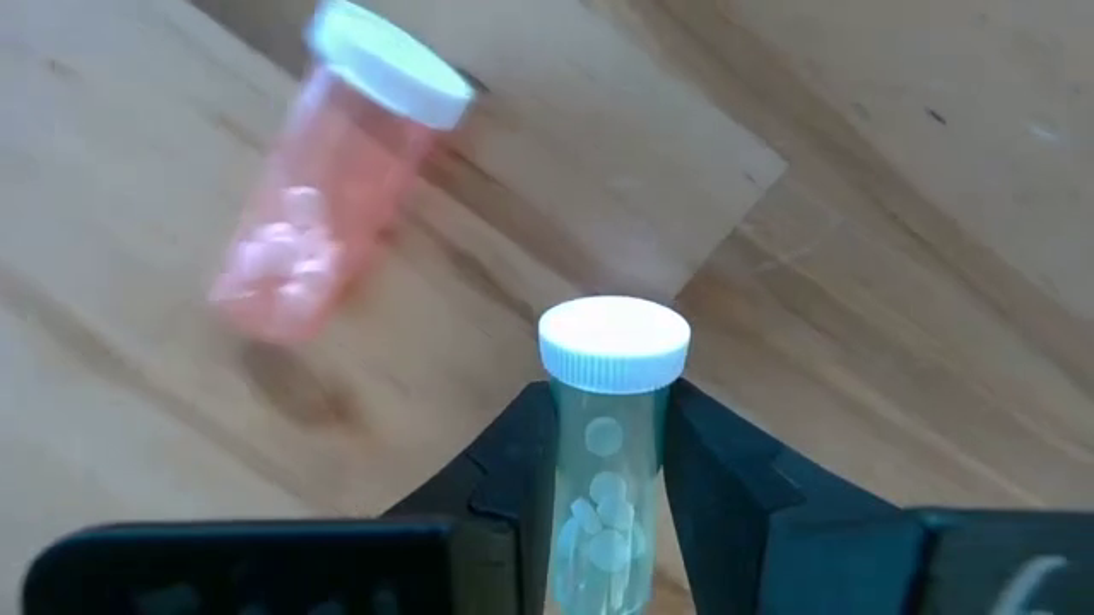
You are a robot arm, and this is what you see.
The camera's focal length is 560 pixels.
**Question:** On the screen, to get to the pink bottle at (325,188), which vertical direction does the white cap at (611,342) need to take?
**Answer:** up

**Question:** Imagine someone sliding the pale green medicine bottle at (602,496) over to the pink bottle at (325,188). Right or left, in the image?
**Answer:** left

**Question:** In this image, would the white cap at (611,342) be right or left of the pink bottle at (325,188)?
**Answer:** right

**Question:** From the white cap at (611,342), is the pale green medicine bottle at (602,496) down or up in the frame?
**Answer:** down

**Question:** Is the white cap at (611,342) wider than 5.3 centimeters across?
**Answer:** No.

